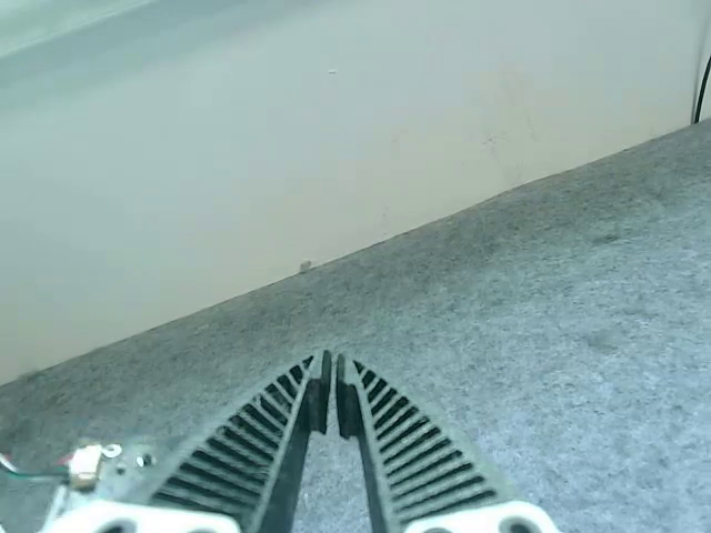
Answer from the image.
**Question:** Depth of the surface at (6, 321) from the viewer?
[a] 0.44 meters [b] 0.23 meters
**Answer:** a

**Question:** Depth of the surface at (694, 278) from the viewer?
[a] 0.16 meters [b] 0.30 meters
**Answer:** b

**Question:** Depth of the surface at (13, 194) from the viewer?
[a] 0.39 meters [b] 0.10 meters [c] 0.05 meters [d] 0.20 meters
**Answer:** a

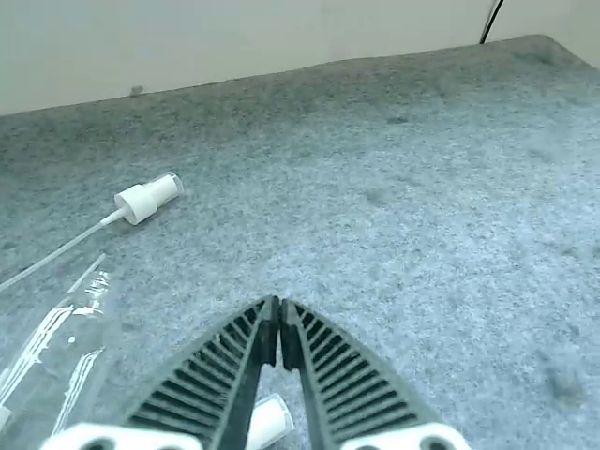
**Question:** Depth of the surface at (411, 86) from the viewer?
[a] 0.42 meters [b] 0.19 meters [c] 0.62 meters [d] 0.29 meters
**Answer:** a

**Question:** Depth of the surface at (168, 311) from the viewer?
[a] 0.15 meters [b] 0.23 meters [c] 0.10 meters
**Answer:** b

**Question:** Depth of the surface at (54, 107) from the viewer?
[a] 0.25 meters [b] 0.39 meters
**Answer:** b

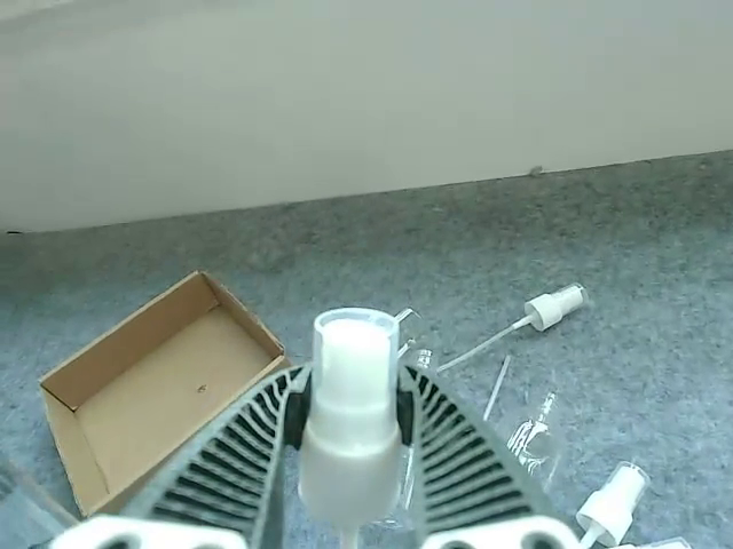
**Question:** Depth of the surface at (543, 84) from the viewer?
[a] 0.44 meters [b] 0.77 meters
**Answer:** a

**Question:** Depth of the surface at (290, 220) from the viewer?
[a] 0.55 meters [b] 1.35 meters [c] 0.86 meters
**Answer:** a

**Question:** Depth of the surface at (101, 399) from the viewer?
[a] 0.65 meters [b] 0.43 meters
**Answer:** b

